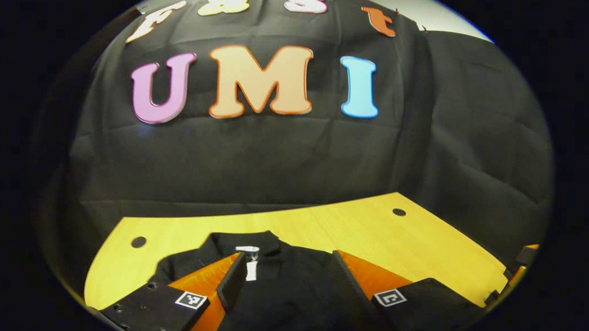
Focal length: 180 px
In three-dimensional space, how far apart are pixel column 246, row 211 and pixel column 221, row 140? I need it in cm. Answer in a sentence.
They're about 30.8 cm apart.
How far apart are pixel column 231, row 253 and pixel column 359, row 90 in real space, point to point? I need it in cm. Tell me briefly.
Roughly 68.2 cm in a straight line.
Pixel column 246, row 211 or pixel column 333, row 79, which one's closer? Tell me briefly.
Pixel column 333, row 79, by the look of it.
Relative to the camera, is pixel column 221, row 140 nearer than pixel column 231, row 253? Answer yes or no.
no
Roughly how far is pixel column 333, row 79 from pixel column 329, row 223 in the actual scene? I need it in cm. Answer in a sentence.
It comes to 52.7 cm.
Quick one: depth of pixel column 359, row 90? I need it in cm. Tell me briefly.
About 56.4 cm.
